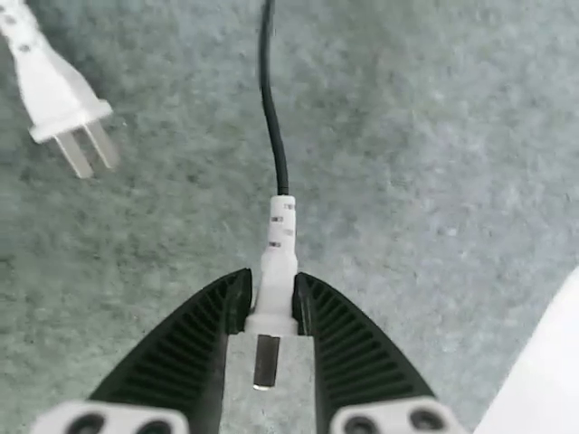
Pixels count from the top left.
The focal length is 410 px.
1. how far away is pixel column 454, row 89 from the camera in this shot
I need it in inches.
8.4 inches
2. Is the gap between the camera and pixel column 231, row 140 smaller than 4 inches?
No
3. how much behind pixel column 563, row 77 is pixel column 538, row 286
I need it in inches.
2.9 inches
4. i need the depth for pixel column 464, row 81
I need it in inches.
8.5 inches
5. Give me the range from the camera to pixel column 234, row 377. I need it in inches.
8.1 inches
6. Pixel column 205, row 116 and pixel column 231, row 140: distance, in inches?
0.6 inches
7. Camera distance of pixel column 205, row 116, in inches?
6.2 inches
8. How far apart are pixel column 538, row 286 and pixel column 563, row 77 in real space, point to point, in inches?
6.4 inches
